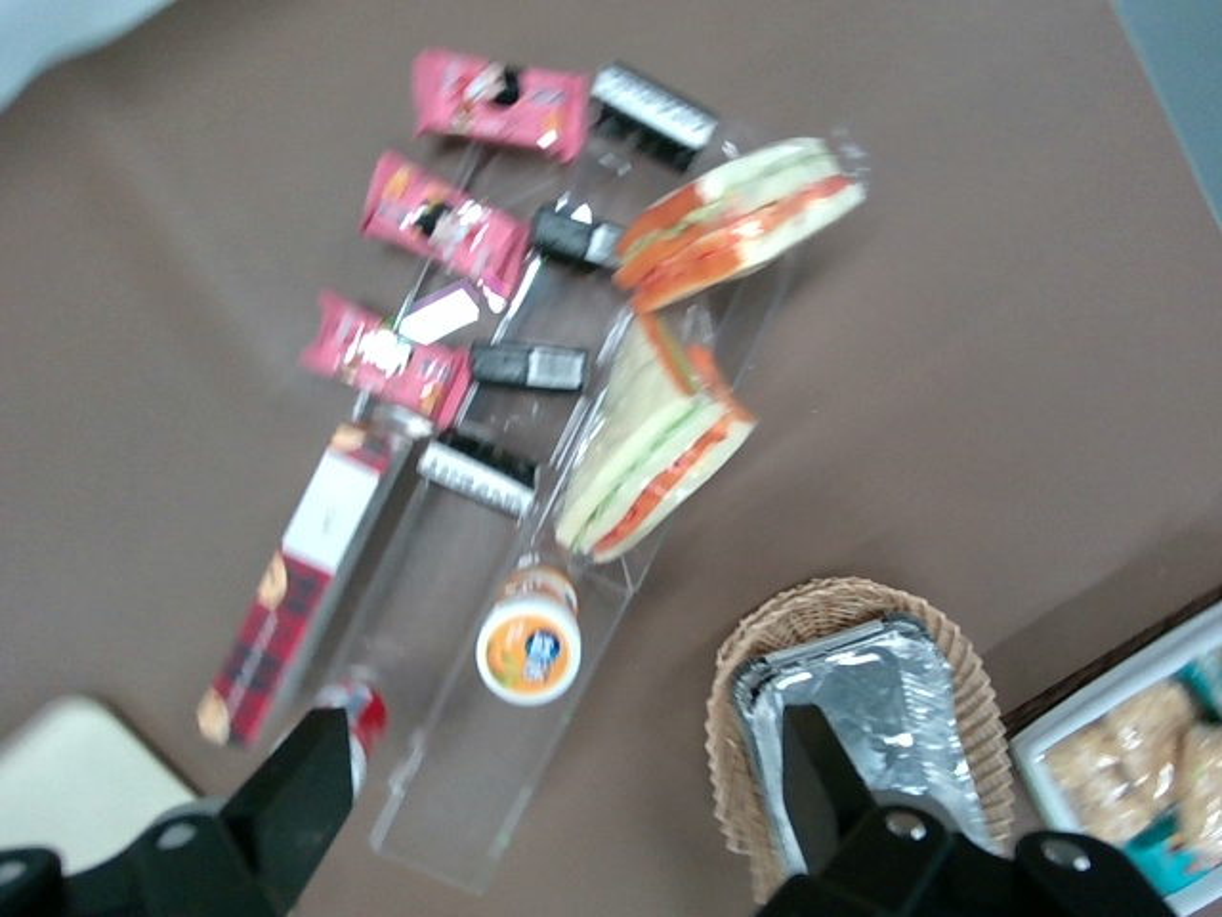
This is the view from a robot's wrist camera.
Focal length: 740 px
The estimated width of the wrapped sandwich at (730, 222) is 4.8 centimetres.
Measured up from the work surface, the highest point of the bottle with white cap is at 23.4 centimetres.
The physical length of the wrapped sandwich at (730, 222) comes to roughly 14.5 centimetres.
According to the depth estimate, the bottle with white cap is 38.2 centimetres from the camera.
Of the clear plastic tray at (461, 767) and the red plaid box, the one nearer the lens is the red plaid box.
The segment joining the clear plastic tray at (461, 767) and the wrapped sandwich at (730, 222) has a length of 50.8 centimetres.
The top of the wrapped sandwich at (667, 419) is 25.4 centimetres above the work surface.
